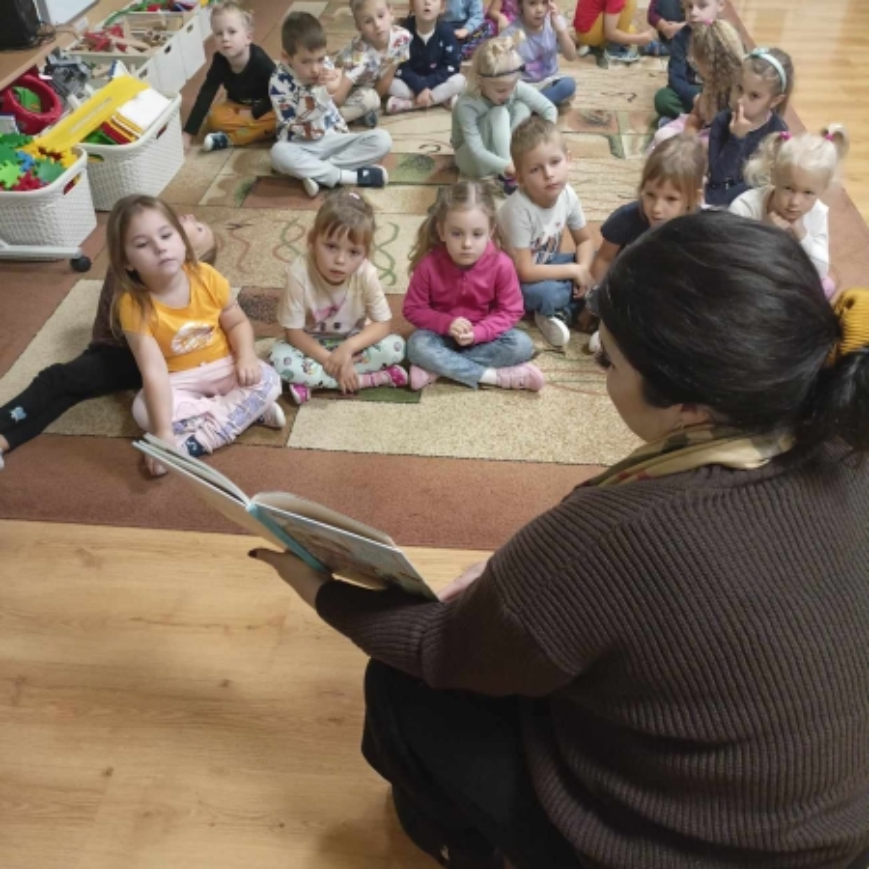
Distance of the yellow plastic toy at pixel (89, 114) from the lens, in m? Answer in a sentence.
The yellow plastic toy at pixel (89, 114) sits 3.40 meters from the camera.
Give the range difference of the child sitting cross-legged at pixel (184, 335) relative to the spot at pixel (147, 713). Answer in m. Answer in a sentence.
The depth of the child sitting cross-legged at pixel (184, 335) exceeds that of the spot at pixel (147, 713) by 0.40 meters.
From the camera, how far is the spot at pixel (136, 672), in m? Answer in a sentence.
The range from the camera to the spot at pixel (136, 672) is 2.39 meters.
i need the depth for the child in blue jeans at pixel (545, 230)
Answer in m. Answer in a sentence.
In camera coordinates, the child in blue jeans at pixel (545, 230) has a depth of 3.06 meters.
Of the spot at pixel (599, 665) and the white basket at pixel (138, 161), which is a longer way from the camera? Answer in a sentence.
Measured from the camera, the farther of the spot at pixel (599, 665) and the white basket at pixel (138, 161) is the white basket at pixel (138, 161).
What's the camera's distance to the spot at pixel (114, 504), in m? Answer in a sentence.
From the look of it, the spot at pixel (114, 504) is 2.66 meters from the camera.
